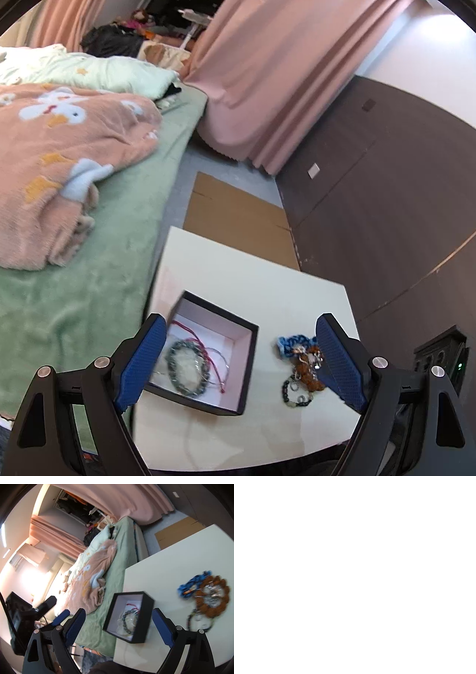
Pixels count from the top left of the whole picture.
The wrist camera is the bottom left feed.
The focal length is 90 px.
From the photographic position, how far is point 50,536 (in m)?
1.474

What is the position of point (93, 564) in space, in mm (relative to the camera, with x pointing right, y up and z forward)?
(-164, 130, 568)

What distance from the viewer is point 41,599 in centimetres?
143.5

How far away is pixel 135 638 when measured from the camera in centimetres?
15.3

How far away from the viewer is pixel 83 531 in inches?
77.73

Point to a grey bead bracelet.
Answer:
(130,620)

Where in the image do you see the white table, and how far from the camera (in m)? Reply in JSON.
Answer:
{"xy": [161, 572], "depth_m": 0.240}

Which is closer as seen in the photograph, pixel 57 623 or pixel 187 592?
pixel 187 592

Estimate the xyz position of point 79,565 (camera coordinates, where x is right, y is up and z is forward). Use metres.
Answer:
(-0.536, 0.261, 1.134)

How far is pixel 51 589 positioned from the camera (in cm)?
163.5

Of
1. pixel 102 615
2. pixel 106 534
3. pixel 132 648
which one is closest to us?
pixel 132 648

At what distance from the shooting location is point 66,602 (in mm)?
958

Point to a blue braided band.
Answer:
(193,582)

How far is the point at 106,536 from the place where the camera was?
0.774 meters

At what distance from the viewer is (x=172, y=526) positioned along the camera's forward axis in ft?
2.809

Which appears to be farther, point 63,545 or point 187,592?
point 63,545

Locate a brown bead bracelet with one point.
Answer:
(212, 598)

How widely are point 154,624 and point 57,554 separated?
2.707 m

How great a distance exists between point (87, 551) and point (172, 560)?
101.4cm

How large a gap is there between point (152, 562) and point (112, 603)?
187 mm

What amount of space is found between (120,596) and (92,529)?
188.8 centimetres
